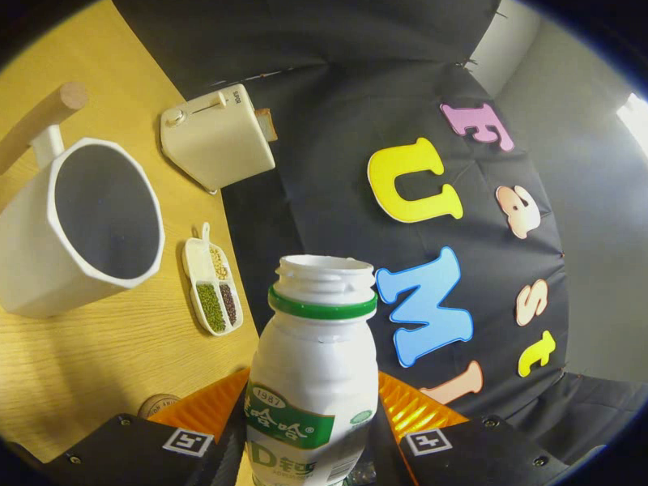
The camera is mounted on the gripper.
What's the distance to the cream toaster at (216, 137) from the camera position?
Answer:
36.5 centimetres from the camera.
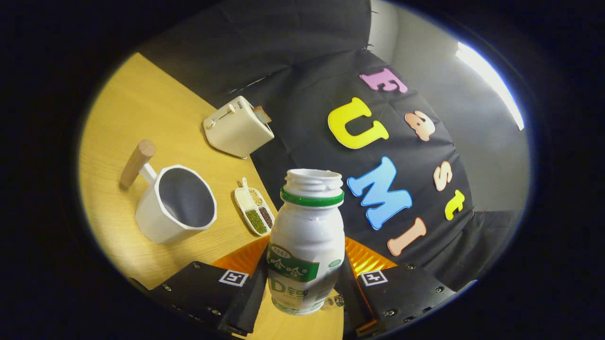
What's the distance to the uncapped white bottle at (306, 241) from the camera position?
Answer:
8.4 centimetres from the camera.
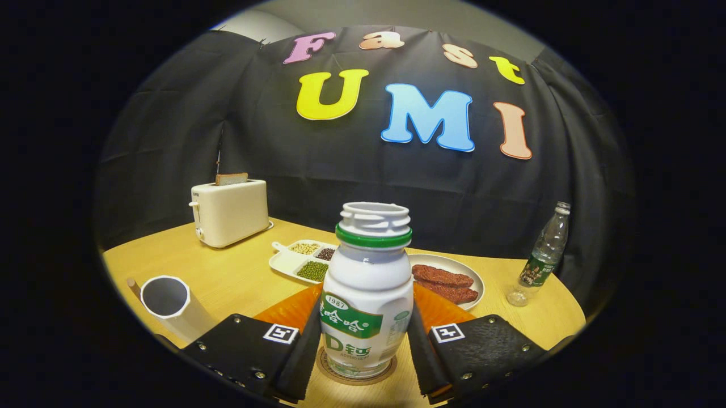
What's the distance to the wooden table at (238, 272) from the camera position?
Answer:
28.2 centimetres from the camera.
